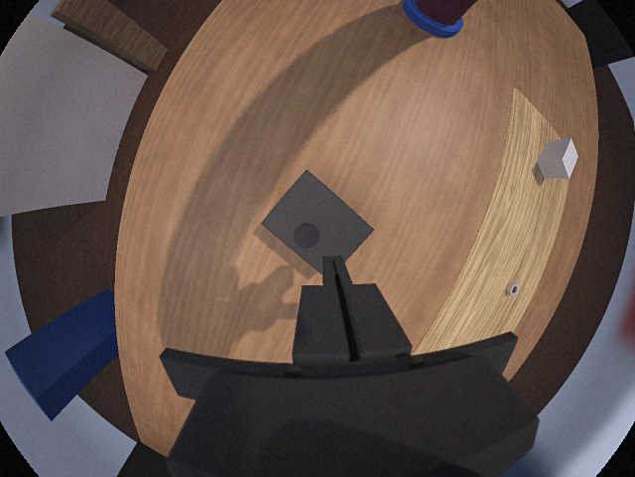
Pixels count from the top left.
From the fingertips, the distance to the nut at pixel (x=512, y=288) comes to 30.9 cm.
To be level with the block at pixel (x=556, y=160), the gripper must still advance 5.0 cm.
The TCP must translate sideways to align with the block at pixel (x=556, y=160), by 33.6 cm right.
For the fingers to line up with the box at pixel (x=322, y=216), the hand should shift 0.6 cm left.
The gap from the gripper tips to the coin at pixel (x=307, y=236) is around 5.3 cm.
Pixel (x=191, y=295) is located 21.3 cm from the end effector's fingertips.
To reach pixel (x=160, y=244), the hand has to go left.
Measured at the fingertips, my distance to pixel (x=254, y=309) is 15.4 cm.
